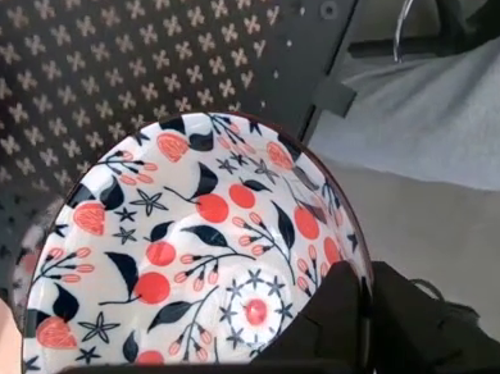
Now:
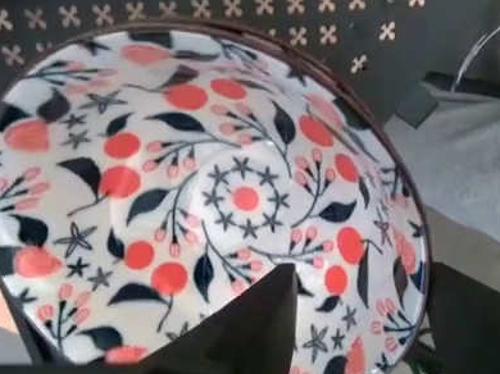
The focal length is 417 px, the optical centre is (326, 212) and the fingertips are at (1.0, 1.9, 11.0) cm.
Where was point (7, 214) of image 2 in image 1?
[52, 281]
